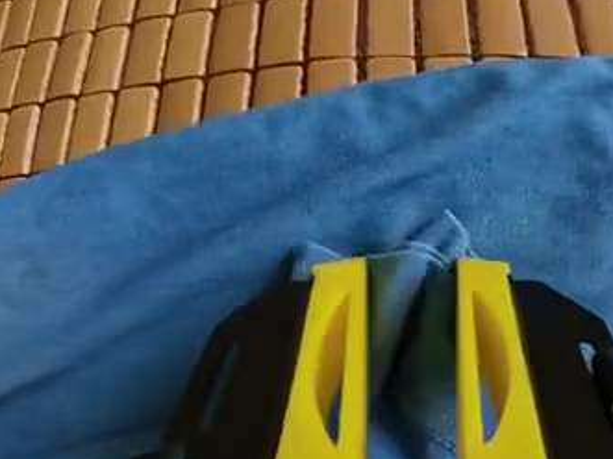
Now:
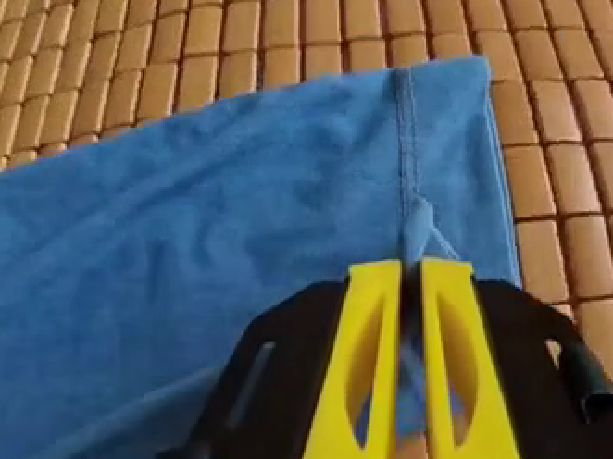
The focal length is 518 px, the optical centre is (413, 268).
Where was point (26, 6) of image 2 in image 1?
out of view
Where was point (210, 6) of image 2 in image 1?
out of view
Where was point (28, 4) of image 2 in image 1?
out of view
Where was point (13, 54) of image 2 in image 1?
out of view
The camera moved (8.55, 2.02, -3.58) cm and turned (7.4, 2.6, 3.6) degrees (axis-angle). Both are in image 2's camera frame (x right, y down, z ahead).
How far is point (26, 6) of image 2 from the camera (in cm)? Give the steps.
Match in image 1: out of view, so can't triangulate
Depth: about 27.3 cm
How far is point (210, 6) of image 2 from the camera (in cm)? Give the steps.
Match in image 1: out of view, so can't triangulate
Depth: about 26.1 cm
